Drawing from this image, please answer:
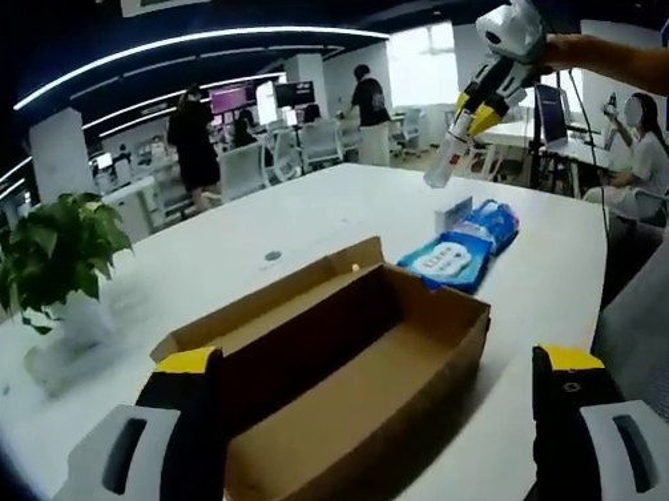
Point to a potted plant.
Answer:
(57, 263)

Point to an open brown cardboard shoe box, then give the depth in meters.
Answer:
(345, 368), 0.324 meters

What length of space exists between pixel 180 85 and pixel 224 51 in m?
1.560

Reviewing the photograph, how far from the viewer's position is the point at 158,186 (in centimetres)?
260.5

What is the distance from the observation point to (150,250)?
0.792 m

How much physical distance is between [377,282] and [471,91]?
0.950 ft

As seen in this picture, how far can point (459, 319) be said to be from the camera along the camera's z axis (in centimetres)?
28.4

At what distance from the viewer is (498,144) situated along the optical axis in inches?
78.35

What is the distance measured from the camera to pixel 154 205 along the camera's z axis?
2.839 m

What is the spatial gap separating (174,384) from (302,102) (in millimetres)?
4234

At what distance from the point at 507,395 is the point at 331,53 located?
7578 millimetres

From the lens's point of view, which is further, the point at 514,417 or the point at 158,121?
the point at 158,121

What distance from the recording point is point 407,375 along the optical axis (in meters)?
0.296

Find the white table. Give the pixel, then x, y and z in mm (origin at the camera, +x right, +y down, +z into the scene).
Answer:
(210,263), at (-303, 37, 640)

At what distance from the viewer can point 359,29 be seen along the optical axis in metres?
4.374

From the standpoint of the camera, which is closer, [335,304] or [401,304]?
[335,304]

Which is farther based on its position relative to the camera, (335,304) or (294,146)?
(294,146)

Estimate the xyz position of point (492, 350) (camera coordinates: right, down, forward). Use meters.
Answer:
(0.190, 0.129, 0.293)

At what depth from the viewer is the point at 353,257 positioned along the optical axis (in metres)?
0.424

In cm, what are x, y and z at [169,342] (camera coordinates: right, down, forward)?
(-22.7, 12.6, 32.0)
